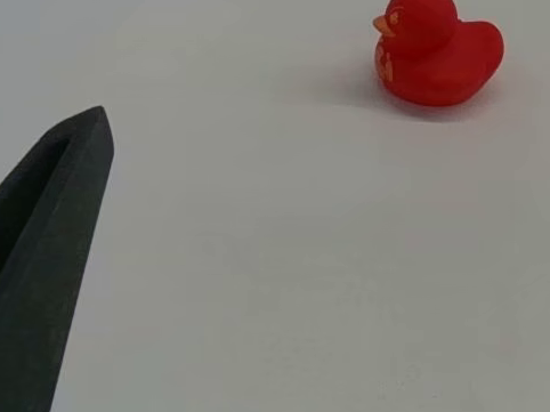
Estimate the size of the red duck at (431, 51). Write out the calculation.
Actual span ≈ 4.7 cm
Opposite edges: (380, 16), (481, 86)
Apparent span = √((481 − 380)² + (86 − 16)²) = 123 px
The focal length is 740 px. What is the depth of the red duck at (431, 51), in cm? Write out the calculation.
Distance from the camera = focal length × actual span ÷ apparent span = 740 × 4.7 ÷ 123 = 28.3 cm
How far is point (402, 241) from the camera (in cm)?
23.6
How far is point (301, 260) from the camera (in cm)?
22.8
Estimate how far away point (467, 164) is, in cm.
26.6
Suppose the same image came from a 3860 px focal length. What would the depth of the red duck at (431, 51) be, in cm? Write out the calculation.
Distance from the camera = focal length × actual span ÷ apparent span = 3860 × 4.7 ÷ 123 = 147.5 cm
